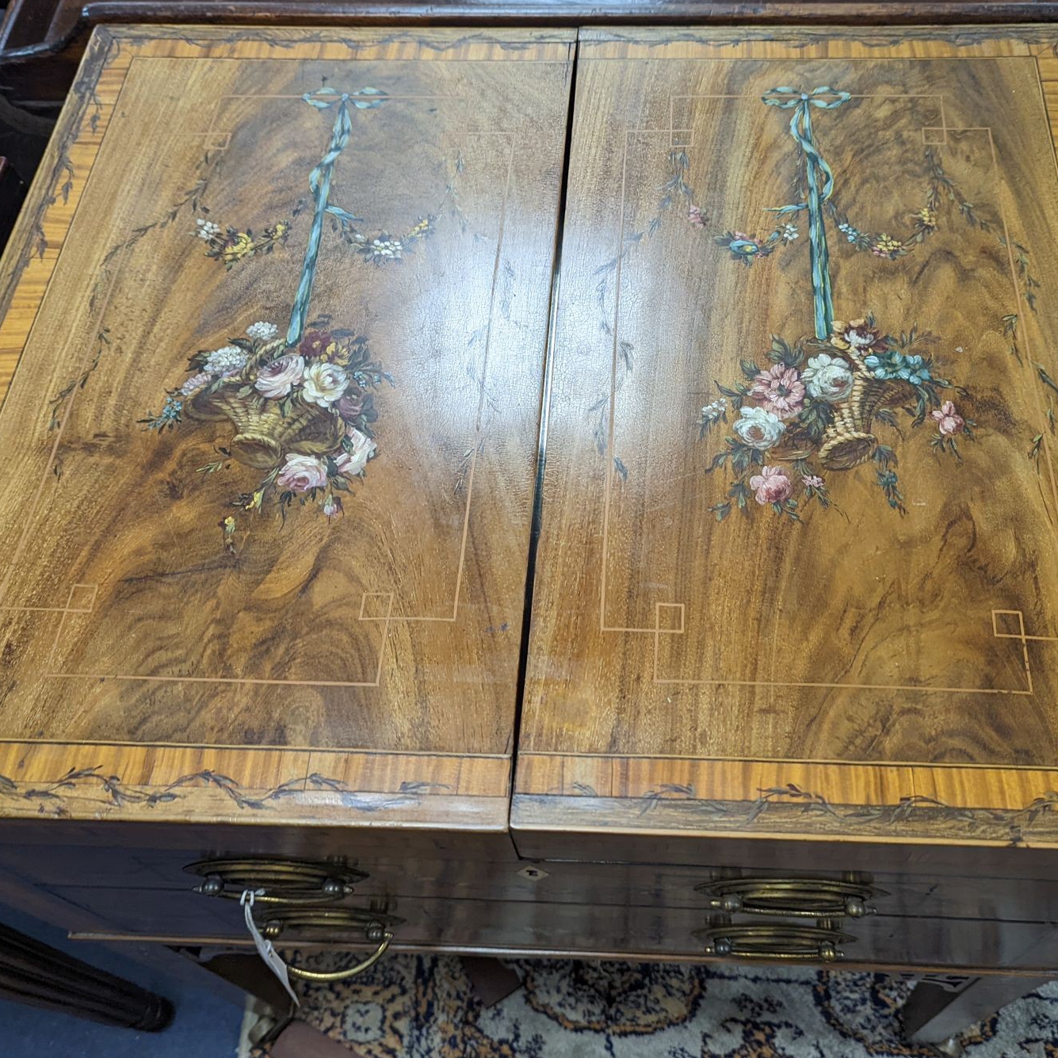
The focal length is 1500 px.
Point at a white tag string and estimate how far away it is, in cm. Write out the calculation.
Pixel: (267, 947)
Opposite edges: (240, 892), (296, 1009)
Apparent span = sqrt((296 - 240)^2 + (1009 - 892)^2) = 130 px
Actual span: about 7.6 cm
Distance from the camera = focal length * actual span / apparent span = 1500 * 7.6 / 130 = 87.7 cm
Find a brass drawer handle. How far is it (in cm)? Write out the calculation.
Pixel: (792, 897)
Opposite edges: (696, 889), (886, 894)
Apparent span = sqrt((886 - 696)^2 + (894 - 889)^2) = 190 px
Actual span: about 10.3 cm
Distance from the camera = focal length * actual span / apparent span = 1500 * 10.3 / 190 = 81.3 cm
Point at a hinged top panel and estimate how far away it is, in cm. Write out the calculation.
Pixel: (868, 456)
Opposite edges: (758, 33), (959, 832)
Apparent span = sqrt((959 - 758)^2 + (832 - 33)^2) = 824 px
Actual span: about 46.8 cm
Distance from the camera = focal length * actual span / apparent span = 1500 * 46.8 / 824 = 85.2 cm
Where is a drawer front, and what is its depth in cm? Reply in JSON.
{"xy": [519, 877], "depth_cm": 84.3}
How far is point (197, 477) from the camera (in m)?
0.860
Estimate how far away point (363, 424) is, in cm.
87.9
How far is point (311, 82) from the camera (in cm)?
102.6
